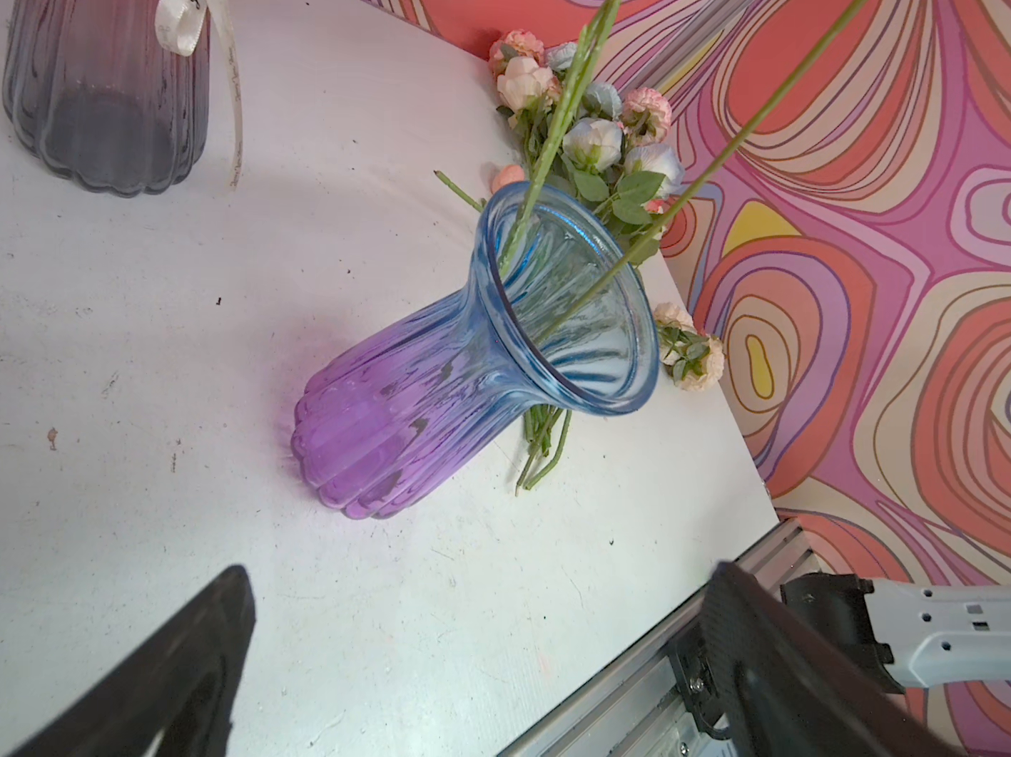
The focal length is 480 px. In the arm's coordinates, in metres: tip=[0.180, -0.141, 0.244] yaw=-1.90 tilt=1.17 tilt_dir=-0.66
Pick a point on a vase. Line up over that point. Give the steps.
Vase: at (411, 402)
Going straight down, the gripper lands at: (198, 640)
Gap right in the image: about 0.043 m
Gap up in the image: about 0.091 m
Image right, in the arm's axes = (cos(yaw), sin(yaw)) = (cos(-1.90), sin(-1.90)) = (-0.323, -0.946)
Image up, in the arm's axes = (-sin(yaw), cos(yaw)) = (0.946, -0.323)
Move = gap right * image right + gap up * image up = 0.043 * (-0.323, -0.946) + 0.091 * (0.946, -0.323) = (0.072, -0.070) m
New position = tip + move = (0.180, -0.141) + (0.072, -0.070) = (0.252, -0.211) m
Length of the move = sqrt(0.072^2 + (-0.070)^2) = 0.100 m
Lined up before the move (within 0.02 m)? 0.100 >= 0.02, so no
